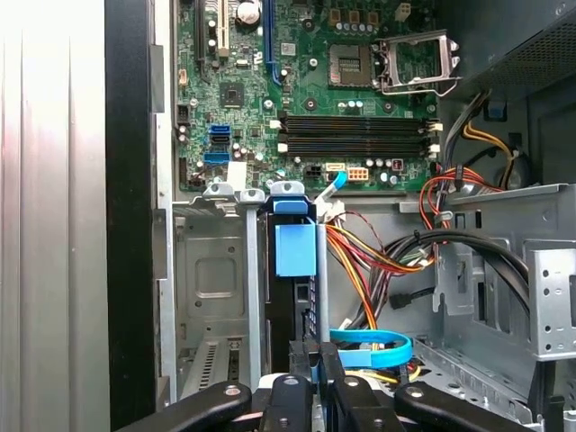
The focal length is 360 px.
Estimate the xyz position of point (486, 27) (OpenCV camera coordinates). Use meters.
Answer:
(0.160, -0.156, 0.284)

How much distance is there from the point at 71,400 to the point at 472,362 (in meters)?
0.35

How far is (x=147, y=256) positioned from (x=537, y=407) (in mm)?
232

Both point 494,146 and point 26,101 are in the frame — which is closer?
point 26,101

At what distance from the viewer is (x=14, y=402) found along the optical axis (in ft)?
1.00

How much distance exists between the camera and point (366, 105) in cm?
33.3

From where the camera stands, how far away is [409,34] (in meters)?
0.33

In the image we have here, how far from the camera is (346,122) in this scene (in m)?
0.32

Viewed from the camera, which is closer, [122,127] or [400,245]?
[122,127]

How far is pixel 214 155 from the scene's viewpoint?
1.014 ft

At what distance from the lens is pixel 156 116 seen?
0.16m

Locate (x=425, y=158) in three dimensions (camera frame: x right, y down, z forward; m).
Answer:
(0.131, -0.059, 0.339)

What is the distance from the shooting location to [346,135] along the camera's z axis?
1.071 ft

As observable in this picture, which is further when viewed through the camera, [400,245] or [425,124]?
[425,124]

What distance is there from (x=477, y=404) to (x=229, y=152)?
0.26m

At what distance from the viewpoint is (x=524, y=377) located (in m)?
0.24

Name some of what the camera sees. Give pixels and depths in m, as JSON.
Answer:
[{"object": "disk", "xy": [295, 250], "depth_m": 0.179}, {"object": "drive cage", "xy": [210, 297], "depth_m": 0.324}]

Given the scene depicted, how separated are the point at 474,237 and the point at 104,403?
13.53 inches
